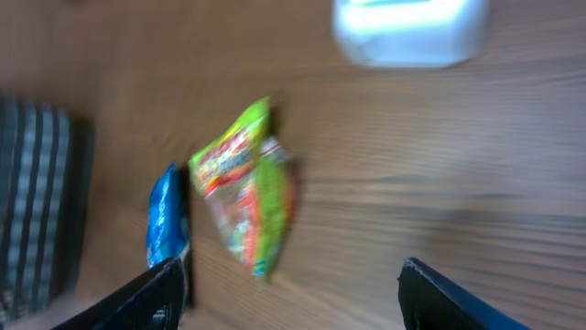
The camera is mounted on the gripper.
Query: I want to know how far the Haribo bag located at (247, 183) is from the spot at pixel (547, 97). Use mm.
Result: Roughly 252mm.
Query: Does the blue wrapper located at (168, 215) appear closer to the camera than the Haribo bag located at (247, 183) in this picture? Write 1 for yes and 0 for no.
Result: 0
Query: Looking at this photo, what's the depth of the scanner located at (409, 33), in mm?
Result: Roughly 207mm.
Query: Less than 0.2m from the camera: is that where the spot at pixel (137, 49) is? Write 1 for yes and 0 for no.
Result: 0
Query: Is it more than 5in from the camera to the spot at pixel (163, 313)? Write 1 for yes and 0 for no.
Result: 0
